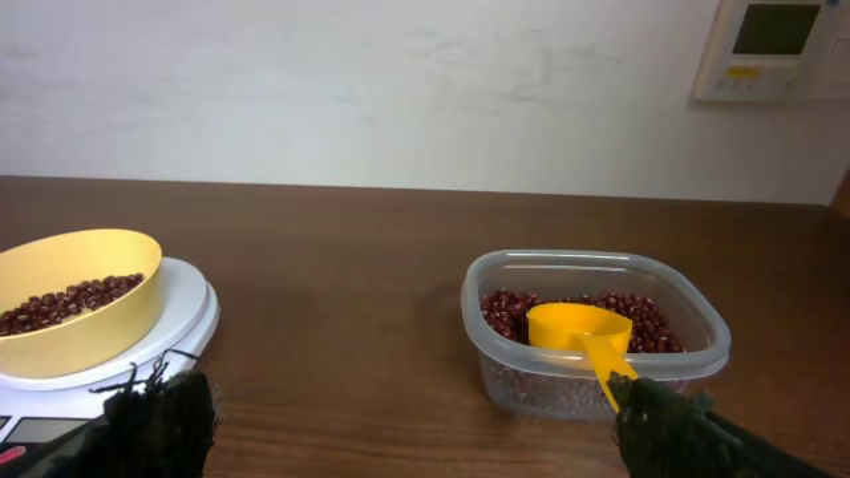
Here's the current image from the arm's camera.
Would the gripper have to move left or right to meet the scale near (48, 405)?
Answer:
left
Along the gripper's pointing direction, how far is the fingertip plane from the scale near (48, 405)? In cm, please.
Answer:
12.3
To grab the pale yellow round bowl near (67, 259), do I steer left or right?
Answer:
left
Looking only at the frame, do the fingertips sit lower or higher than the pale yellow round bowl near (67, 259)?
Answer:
Lower.
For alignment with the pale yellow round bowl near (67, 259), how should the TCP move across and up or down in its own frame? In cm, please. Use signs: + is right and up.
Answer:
[-26.7, -7.6]
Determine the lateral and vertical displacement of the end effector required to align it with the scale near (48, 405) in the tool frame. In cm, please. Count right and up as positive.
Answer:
[-23.1, -13.2]
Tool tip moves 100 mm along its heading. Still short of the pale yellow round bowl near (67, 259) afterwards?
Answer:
Yep.
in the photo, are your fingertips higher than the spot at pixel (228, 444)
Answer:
Yep.
